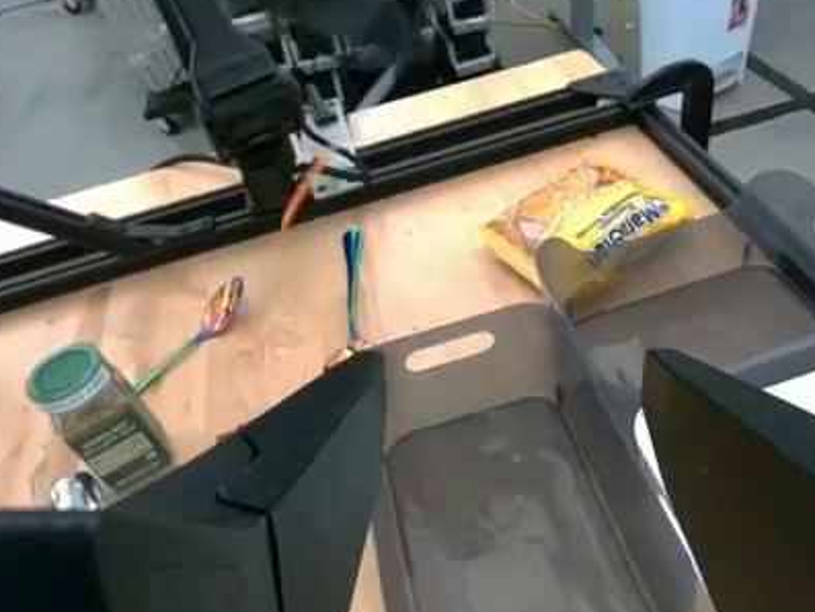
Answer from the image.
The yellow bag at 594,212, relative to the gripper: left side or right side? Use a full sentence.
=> To reach the yellow bag at 594,212, the hand has to go right.
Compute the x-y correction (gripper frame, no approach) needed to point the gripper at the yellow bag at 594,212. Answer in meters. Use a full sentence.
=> The in-plane displacement from the gripper axis to the yellow bag at 594,212 amounts to 0.104 m to the right and 0.093 m down.
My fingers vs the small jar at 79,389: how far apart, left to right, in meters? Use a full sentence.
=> The lateral move that lines the hand up with the small jar at 79,389 is 0.229 m to the left.
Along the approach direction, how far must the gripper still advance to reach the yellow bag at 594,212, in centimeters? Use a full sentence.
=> The forward distance from the fingertips along the approach axis to the yellow bag at 594,212 is 41.3 cm.
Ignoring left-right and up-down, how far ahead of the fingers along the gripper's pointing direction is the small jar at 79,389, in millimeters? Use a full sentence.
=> Projected onto the approach axis, the distance from the fingertips to the small jar at 79,389 comes to 241 mm.
